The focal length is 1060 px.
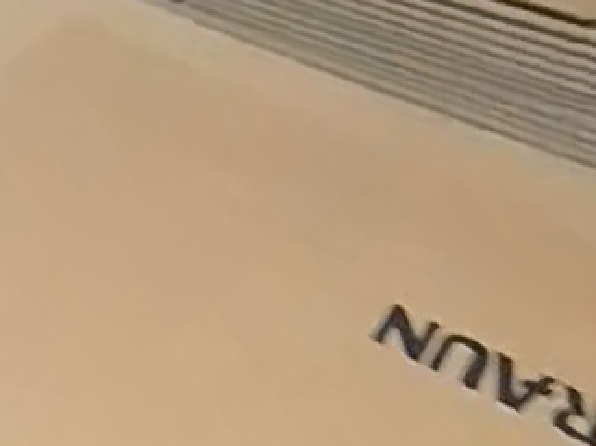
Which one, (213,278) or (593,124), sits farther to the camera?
(593,124)

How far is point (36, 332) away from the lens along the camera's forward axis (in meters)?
0.65

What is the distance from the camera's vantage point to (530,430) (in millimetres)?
564

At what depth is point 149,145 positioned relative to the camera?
792 mm

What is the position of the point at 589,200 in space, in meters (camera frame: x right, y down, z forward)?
(0.225, -0.018, 0.824)

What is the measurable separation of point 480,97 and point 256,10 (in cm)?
24.6

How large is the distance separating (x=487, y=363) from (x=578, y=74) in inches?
16.52

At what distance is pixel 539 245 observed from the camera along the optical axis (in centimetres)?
83.5

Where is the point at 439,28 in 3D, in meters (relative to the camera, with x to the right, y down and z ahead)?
(0.133, -0.183, 0.996)

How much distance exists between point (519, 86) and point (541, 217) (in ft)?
0.61

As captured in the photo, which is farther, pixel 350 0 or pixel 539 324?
pixel 350 0

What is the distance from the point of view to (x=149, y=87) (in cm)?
80.4

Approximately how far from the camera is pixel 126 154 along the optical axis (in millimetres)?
775

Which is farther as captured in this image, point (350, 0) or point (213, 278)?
point (350, 0)

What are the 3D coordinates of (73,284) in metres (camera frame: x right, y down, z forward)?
(-0.145, 0.039, 0.687)

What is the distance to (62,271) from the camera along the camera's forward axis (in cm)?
68.8

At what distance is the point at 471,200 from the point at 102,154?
291 millimetres

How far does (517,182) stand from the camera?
840 millimetres

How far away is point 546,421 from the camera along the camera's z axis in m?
0.57

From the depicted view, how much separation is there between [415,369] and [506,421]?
0.06 meters

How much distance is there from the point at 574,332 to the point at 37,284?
0.41 meters
